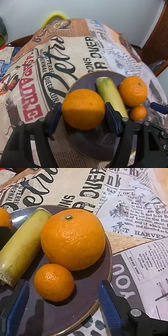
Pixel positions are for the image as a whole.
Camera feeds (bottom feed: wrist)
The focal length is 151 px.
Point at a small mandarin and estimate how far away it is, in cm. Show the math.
Position in the image: (54, 282)
Opposite edges: (34, 276), (73, 288)
Span in the image = √((73 − 34)² + (288 − 276)²) = 41 px
True span ≈ 3.7 cm
Distance = focal length × true span ÷ span in the image = 151 × 3.7 ÷ 41 = 13.6 cm
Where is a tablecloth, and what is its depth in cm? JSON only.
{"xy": [164, 242], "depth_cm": 17.2}
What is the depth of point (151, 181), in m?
0.309
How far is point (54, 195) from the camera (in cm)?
30.5
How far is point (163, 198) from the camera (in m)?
0.252
